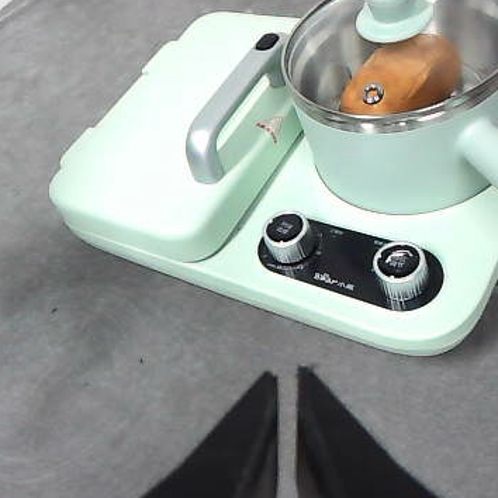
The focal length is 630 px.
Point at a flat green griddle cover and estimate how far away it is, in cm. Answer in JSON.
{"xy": [175, 144], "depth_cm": 50.1}
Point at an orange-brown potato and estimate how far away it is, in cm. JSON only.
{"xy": [404, 76], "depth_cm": 40.2}
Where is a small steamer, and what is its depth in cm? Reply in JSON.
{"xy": [412, 144], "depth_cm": 38.4}
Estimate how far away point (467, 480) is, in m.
0.38
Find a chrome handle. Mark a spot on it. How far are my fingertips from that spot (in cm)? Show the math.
Where the fingertips would meet: pixel (289, 392), depth: about 12.3 cm
Chrome handle: pixel (224, 116), depth: about 45.3 cm
Forward = object depth - fingertip depth = 45.3 - 12.3 = 33.0 cm
Right of the fingertips: about -4.4 cm
Down from the fingertips: about -11.8 cm
Straight-line distance = sqrt(forward^2 + right^2 + down^2) = sqrt(33.0^2 + (-4.4)^2 + (-11.8)^2) = 35.3 cm
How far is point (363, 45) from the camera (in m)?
0.43
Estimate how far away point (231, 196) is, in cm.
45.8
